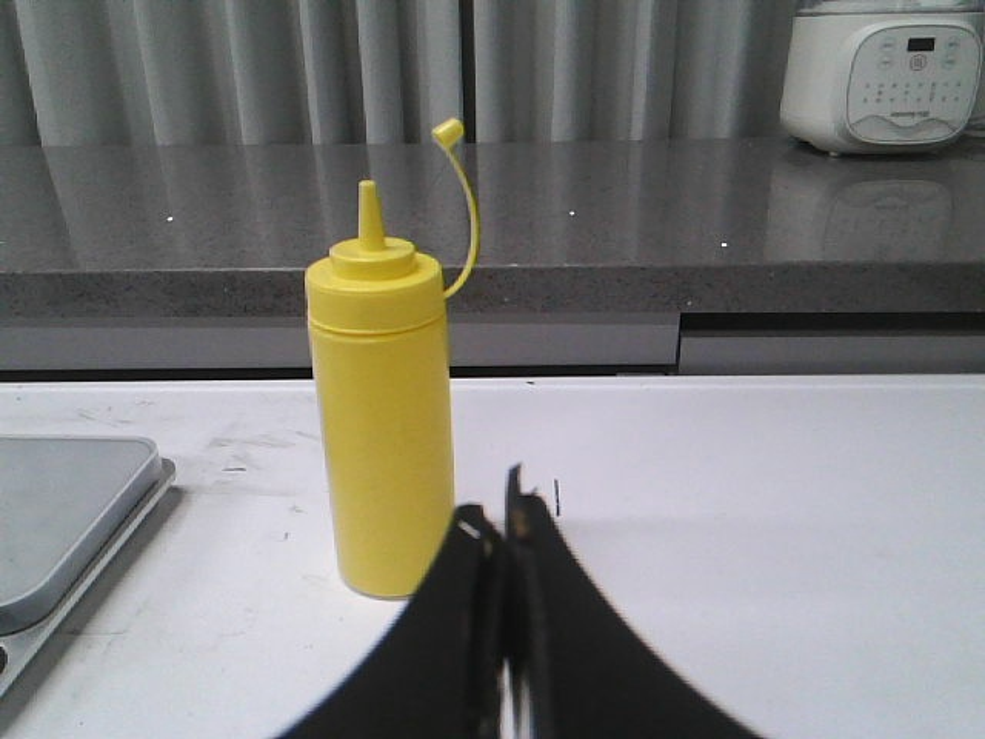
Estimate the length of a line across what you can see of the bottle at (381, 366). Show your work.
Actual size ≈ 17.5 cm
Edge pixels: (360, 592), (394, 238)
Apparent size = sqrt((394 - 360)^2 + (592 - 238)^2) = 356 px
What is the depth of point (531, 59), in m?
1.11
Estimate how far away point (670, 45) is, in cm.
109.3
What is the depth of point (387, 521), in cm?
35.8
